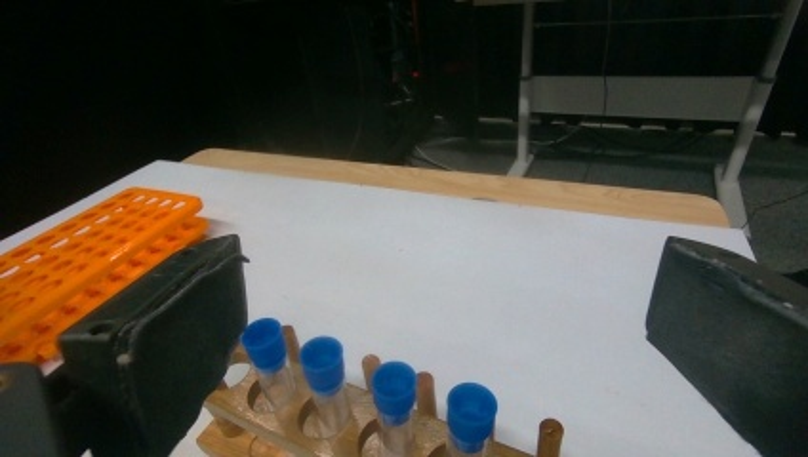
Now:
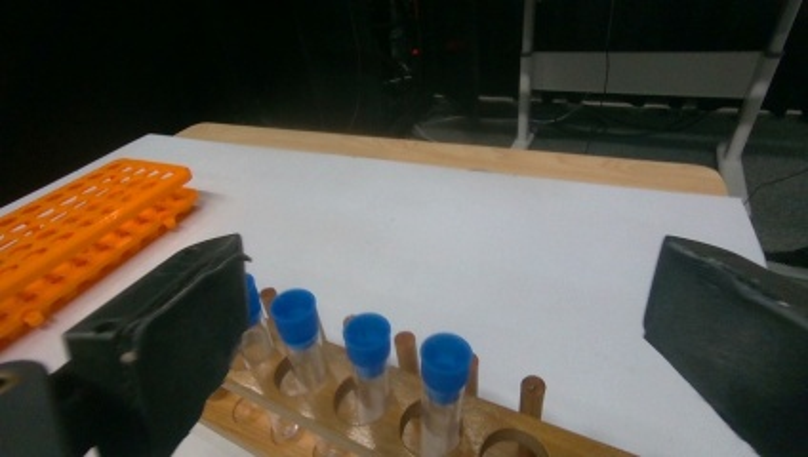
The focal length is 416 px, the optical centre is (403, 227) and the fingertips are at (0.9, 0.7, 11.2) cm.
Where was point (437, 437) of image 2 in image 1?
out of view
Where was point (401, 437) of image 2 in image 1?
out of view
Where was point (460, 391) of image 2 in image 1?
[484, 440]
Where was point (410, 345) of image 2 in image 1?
[428, 386]
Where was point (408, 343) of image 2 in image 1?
[427, 384]
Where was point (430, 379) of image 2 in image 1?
[457, 430]
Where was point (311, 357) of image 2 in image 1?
[336, 402]
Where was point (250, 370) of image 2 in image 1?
[273, 412]
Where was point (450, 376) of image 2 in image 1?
[476, 427]
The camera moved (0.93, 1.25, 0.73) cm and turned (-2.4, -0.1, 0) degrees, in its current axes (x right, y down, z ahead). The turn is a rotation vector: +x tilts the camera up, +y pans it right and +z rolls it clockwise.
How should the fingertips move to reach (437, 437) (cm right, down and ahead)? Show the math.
In image 1: out of view, so can't triangulate
Depth by eye ≈ 14.2 cm
Right of the camera = (x − centre x) × depth / focal length = (437 − 403) × 14.2 / 416 = 1.2 cm
Down from the camera = (y − centre y) × depth / focal length = (437 − 227) × 14.2 / 416 = 7.2 cm
From the fingertips = (right, down, depth) − fingertips = (1.2, 7.2, 14.2) − (0.9, 0.7, 11.2) = (0.3, 6.5, 3.0) cm
Between the fingers? no
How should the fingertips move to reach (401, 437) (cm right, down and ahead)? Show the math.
In image 1: out of view, so can't triangulate
Depth by eye ≈ 14.8 cm
Right of the camera = (x − centre x) × depth / focal length = (401 − 403) × 14.8 / 416 = -0.1 cm
Down from the camera = (y − centre y) × depth / focal length = (437 − 227) × 14.8 / 416 = 7.5 cm
From the fingertips = (right, down, depth) − fingertips = (-0.1, 7.5, 14.8) − (0.9, 0.7, 11.2) = (-1.0, 6.8, 3.6) cm
Between the fingers? no
